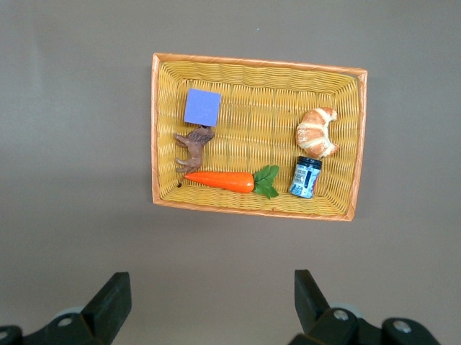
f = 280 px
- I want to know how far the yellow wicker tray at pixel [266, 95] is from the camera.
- 56.5 cm.
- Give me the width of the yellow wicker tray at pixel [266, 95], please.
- 39.4 cm.
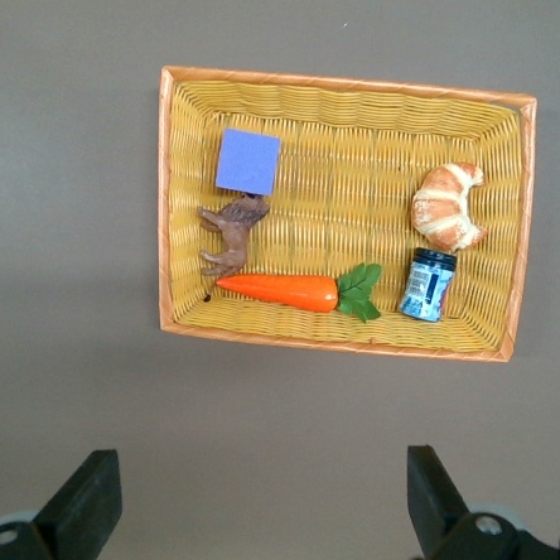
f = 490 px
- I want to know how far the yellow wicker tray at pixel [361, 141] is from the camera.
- 56.6 cm.
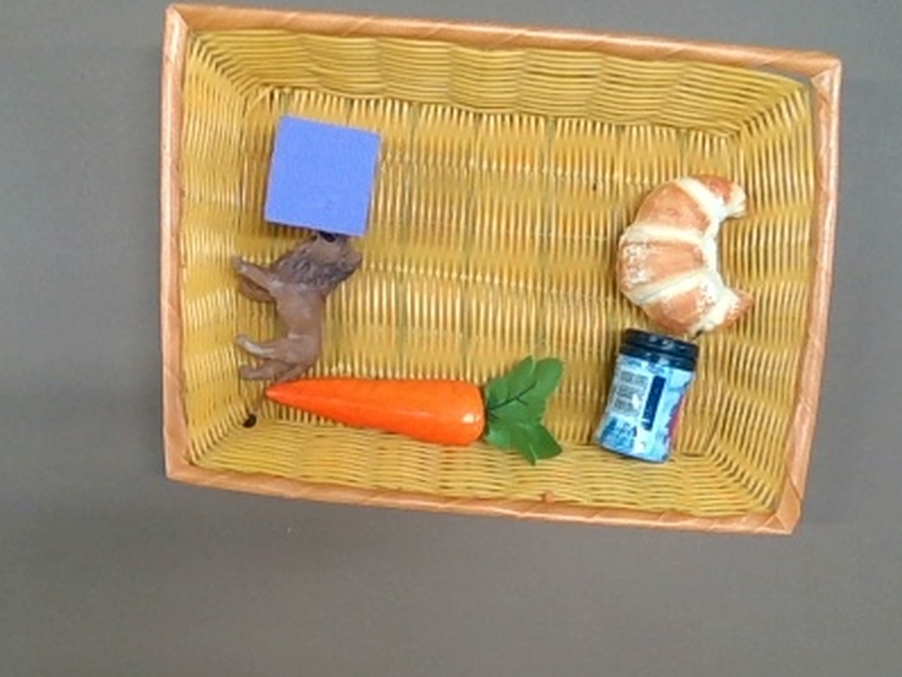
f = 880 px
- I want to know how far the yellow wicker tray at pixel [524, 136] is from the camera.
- 56.5 cm.
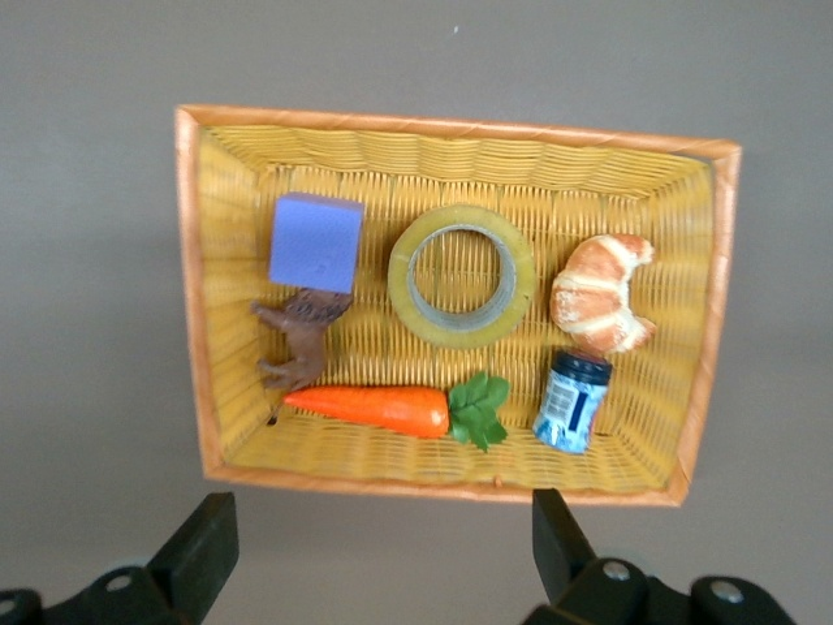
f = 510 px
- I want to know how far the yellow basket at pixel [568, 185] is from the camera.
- 40.1 cm.
